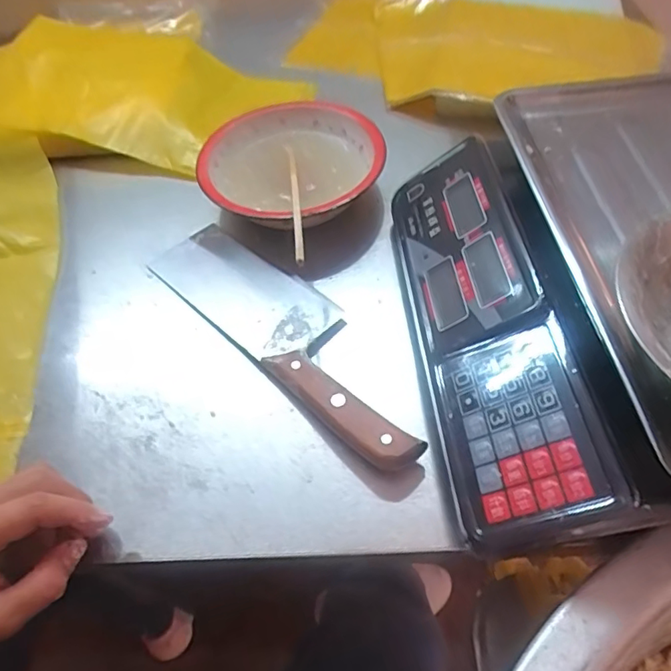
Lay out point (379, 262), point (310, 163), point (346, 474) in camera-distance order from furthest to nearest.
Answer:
point (310, 163) → point (379, 262) → point (346, 474)

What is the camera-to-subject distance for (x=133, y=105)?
1.867ft

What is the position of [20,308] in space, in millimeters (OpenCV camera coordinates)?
(-285, -24, 479)

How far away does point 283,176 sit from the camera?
1.669 ft

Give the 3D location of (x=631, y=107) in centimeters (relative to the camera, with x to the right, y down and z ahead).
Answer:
(22.9, -17.7, 41.1)

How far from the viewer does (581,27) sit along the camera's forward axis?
59.7cm

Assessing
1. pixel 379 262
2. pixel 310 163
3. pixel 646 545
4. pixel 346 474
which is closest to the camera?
pixel 646 545

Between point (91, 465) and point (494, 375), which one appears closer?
point (494, 375)

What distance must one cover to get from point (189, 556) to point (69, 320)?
23.9 cm

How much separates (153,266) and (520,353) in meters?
0.328

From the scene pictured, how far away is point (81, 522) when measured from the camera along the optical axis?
1.047 ft

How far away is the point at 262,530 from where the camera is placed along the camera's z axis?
351 mm

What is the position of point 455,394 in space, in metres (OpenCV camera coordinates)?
(0.080, 0.040, 0.355)

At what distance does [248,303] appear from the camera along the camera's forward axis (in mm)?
456

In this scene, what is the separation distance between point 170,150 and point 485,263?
0.364 m

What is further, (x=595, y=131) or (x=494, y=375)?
(x=595, y=131)

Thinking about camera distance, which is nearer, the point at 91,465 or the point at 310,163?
the point at 91,465

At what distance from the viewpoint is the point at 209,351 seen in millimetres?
467

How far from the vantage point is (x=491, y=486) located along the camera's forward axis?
31.5cm

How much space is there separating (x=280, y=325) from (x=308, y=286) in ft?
0.162

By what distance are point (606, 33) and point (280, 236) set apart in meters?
0.435

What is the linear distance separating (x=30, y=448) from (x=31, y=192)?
0.291 m

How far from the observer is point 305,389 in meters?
0.387
